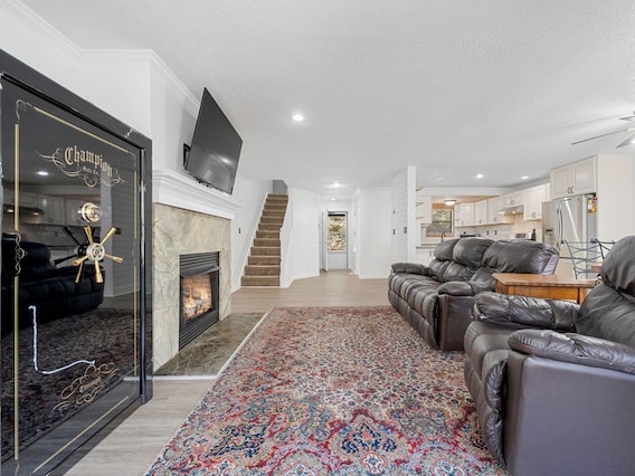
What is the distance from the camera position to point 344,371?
207 centimetres

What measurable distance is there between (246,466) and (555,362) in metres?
1.32

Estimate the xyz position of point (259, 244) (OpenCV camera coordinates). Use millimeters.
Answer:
(-1374, 149, 6848)

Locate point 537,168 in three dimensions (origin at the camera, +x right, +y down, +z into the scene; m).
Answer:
(4.23, -1.34, 5.15)

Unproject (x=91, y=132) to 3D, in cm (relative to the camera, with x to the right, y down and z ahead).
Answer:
(-111, -52, 143)

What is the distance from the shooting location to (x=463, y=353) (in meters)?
2.31

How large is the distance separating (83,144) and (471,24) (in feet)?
7.44

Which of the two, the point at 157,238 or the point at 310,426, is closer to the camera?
the point at 310,426

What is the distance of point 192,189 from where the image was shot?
247 centimetres

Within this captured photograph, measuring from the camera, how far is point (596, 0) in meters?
1.48

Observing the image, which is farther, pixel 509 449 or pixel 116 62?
pixel 116 62

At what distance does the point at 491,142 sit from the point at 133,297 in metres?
4.45

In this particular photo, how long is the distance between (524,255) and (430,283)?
1.02 m

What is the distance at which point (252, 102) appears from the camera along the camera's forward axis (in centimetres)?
278

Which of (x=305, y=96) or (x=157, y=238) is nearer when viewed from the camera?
(x=157, y=238)

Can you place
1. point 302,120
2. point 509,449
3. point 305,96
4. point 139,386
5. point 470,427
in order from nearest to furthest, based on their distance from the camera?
point 509,449
point 470,427
point 139,386
point 305,96
point 302,120

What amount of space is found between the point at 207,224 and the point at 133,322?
1.40 metres

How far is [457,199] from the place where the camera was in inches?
315

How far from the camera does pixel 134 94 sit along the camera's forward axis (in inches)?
84.3

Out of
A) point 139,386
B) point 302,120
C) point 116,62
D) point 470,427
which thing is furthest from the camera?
point 302,120

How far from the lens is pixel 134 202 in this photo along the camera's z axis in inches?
68.0

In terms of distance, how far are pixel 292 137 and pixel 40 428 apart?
3381 millimetres

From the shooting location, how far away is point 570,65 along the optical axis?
2061 millimetres
